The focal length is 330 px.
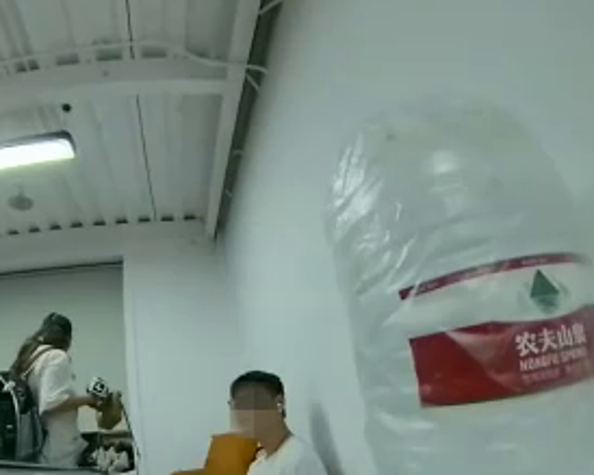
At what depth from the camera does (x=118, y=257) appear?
3010 millimetres

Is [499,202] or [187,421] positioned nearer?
[499,202]

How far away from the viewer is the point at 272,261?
1.721m

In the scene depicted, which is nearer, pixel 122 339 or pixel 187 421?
pixel 187 421

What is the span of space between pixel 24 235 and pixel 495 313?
3.946 metres

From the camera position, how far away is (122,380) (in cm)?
259.3

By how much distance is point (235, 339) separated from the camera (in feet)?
9.110

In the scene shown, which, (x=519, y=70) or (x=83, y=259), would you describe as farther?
(x=83, y=259)

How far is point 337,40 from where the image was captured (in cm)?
103.5

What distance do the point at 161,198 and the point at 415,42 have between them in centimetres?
269.8

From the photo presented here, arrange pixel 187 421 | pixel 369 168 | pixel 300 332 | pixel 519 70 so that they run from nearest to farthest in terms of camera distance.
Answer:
pixel 369 168, pixel 519 70, pixel 300 332, pixel 187 421

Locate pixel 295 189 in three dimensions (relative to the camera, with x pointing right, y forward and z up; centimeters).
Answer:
(-0.3, 141.2, 20.0)

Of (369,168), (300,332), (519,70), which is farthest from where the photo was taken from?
(300,332)

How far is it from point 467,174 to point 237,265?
7.840ft

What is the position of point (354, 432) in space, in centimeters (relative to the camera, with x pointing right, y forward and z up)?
(18.9, 87.0, -57.5)

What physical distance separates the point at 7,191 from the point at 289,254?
8.399 feet

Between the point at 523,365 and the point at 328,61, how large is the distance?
111.9 cm

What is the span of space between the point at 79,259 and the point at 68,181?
89.8 cm

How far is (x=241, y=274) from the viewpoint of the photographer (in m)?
2.427

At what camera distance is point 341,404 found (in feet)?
3.172

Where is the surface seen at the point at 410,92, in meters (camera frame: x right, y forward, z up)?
(0.247, 0.718, 0.322)

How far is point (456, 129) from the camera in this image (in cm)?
29.5

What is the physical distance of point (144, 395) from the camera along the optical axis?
7.928 feet
